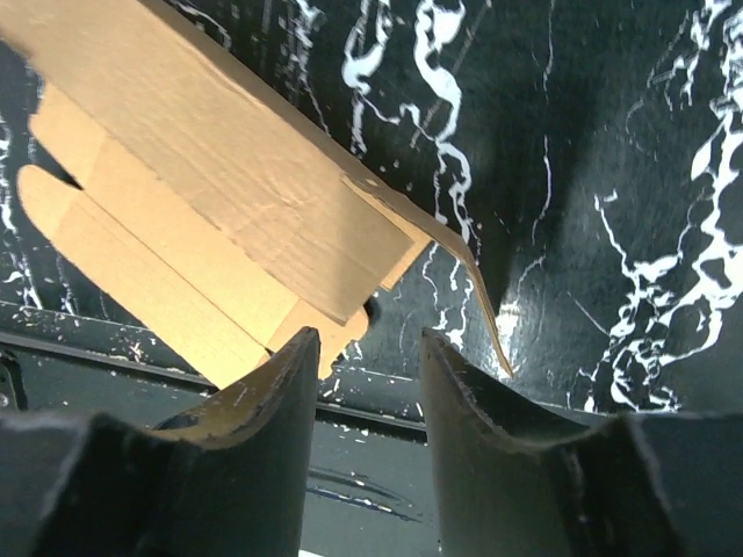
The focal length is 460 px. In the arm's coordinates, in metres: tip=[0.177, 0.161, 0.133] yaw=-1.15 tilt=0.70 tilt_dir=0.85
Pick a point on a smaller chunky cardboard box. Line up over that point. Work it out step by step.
Smaller chunky cardboard box: pixel (225, 221)
Going straight down, the gripper lands at: (443, 268)
Gap right in the picture ≈ -0.067 m
Gap up in the picture ≈ 0.036 m
Picture right, in the arm's axes = (cos(yaw), sin(yaw)) = (cos(-1.15), sin(-1.15)) = (0.408, -0.913)
Picture up, in the arm's axes = (-sin(yaw), cos(yaw)) = (0.913, 0.408)
Move = gap right · picture right + gap up · picture up = -0.067 · (0.408, -0.913) + 0.036 · (0.913, 0.408) = (0.006, 0.076) m
New position = tip + move = (0.177, 0.161) + (0.006, 0.076) = (0.183, 0.237) m
Distance to move = √(0.006² + 0.076²) = 0.076 m
Lined up before moving (within 0.02 m)? 0.076 ≥ 0.02, so no
